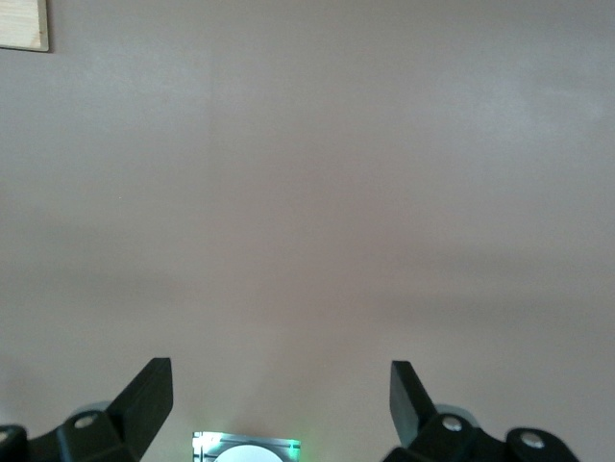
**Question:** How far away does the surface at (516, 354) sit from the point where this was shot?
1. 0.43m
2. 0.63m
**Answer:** 2.

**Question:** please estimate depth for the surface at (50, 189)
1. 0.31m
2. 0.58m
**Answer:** 2.

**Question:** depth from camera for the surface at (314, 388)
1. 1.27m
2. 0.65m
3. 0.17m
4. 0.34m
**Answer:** 2.

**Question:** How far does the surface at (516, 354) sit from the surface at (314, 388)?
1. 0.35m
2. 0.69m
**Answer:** 1.

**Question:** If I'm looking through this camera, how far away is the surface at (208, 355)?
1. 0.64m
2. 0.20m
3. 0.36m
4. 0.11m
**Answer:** 1.

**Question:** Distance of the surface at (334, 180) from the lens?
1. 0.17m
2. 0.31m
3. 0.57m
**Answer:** 3.

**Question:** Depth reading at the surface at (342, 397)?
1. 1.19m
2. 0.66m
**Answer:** 2.

